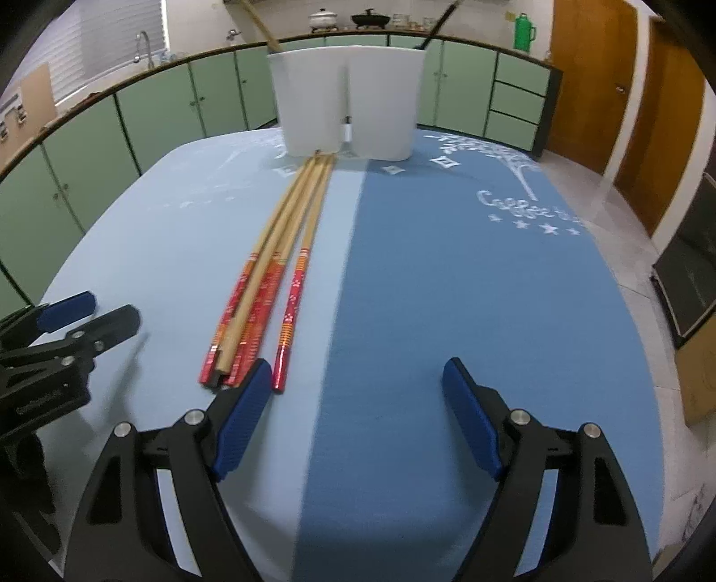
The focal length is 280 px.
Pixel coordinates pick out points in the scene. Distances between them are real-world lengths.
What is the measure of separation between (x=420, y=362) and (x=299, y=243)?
109 millimetres

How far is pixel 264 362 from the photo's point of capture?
0.109 meters

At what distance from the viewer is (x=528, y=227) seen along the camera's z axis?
0.192 m

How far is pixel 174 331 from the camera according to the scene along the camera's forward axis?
135 millimetres

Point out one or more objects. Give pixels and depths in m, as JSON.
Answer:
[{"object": "white two-compartment holder", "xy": [349, 103], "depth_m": 0.220}, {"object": "darker blue mat", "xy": [447, 291], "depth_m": 0.151}]

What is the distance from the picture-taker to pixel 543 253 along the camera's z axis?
17.3 cm

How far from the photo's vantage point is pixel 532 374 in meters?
0.117

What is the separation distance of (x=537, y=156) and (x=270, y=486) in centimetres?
223.0

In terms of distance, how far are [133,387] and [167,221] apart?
0.528 feet

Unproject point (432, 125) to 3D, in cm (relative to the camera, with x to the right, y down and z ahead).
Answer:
(53.5, -121.1, 166.8)

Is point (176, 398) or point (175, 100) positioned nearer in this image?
point (176, 398)

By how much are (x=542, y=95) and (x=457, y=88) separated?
607 millimetres

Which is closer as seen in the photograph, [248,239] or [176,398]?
[176,398]

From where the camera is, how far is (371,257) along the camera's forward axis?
0.168m

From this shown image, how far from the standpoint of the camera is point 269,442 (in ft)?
0.332

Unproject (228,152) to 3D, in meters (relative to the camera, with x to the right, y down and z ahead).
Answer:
(-0.170, -0.182, 0.295)

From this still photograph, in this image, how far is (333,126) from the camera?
0.242 m

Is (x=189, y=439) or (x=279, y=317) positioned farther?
(x=279, y=317)
